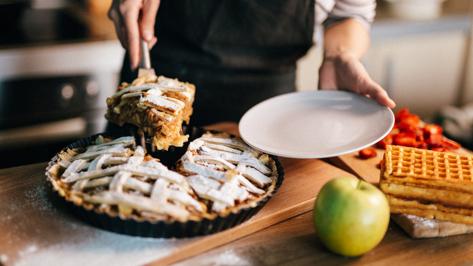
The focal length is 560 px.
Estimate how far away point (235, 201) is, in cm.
61.0
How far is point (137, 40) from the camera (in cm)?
78.8
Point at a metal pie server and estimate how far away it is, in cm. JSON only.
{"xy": [145, 61], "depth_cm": 79.7}
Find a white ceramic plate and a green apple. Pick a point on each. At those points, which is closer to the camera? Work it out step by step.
White ceramic plate: pixel (315, 124), depth: about 74.9 cm
Green apple: pixel (350, 216), depth: about 56.2 cm
Compare the depths: 56.2 < 74.9
Answer: green apple
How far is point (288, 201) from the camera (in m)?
0.666
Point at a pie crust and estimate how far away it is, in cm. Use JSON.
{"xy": [162, 187], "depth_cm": 59.6}
